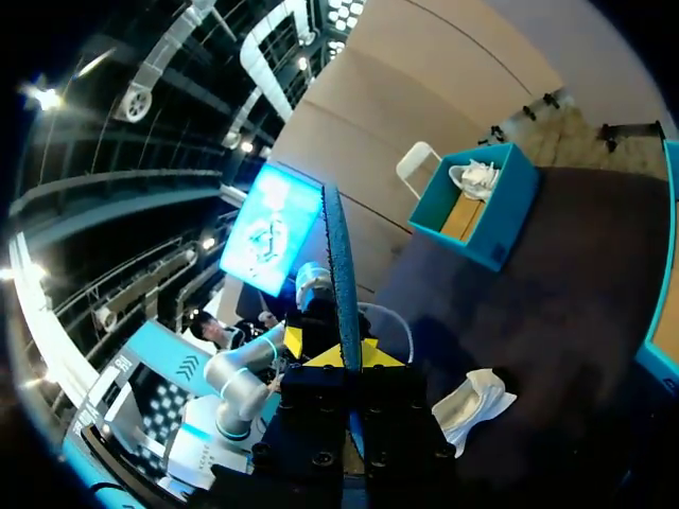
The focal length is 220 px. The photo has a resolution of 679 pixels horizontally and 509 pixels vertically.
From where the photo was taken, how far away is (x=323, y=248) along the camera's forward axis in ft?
7.18

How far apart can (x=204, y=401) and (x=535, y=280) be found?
1.02 m

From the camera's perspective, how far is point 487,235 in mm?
433

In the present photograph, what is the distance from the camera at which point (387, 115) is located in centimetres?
177.4

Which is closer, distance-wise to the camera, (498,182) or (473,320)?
(498,182)

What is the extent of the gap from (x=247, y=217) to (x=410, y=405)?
2.00 meters

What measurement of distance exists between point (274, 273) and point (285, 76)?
4960 millimetres

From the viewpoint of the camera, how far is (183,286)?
466.9 centimetres

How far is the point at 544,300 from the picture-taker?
320mm

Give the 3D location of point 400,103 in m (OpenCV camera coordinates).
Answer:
(0.440, -1.516, 1.732)

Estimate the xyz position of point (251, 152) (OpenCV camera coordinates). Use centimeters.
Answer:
(-277.2, -293.6, 506.9)

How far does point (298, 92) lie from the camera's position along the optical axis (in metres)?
4.44

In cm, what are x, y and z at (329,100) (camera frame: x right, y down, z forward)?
(-23.4, -149.0, 167.6)

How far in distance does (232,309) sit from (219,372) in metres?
2.52

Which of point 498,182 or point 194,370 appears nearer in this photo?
point 498,182

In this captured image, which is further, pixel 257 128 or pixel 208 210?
pixel 208 210

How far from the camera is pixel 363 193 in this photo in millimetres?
2057

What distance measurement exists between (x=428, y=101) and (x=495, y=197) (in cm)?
201.5

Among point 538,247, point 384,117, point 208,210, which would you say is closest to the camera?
point 538,247

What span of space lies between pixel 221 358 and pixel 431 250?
31.55 inches

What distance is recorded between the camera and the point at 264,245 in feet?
6.10

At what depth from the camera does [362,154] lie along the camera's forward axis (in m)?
1.91

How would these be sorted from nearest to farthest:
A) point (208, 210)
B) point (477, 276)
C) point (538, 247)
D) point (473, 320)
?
point (538, 247)
point (473, 320)
point (477, 276)
point (208, 210)
